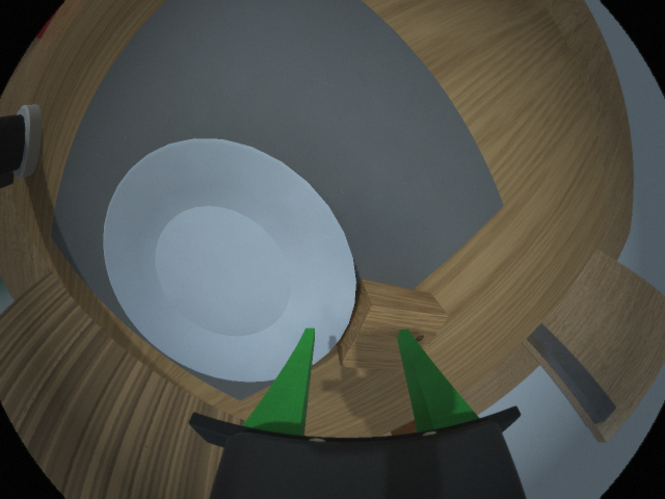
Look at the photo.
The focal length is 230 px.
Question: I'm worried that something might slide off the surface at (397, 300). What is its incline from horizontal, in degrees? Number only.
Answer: 90

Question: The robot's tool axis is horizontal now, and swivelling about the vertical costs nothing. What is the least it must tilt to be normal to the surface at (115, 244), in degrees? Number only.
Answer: 60

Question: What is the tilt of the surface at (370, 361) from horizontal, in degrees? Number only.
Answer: 0

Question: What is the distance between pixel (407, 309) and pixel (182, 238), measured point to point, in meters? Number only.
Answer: 0.170

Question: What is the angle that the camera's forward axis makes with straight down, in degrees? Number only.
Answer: 24

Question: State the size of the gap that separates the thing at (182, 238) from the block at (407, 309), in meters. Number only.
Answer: 0.006

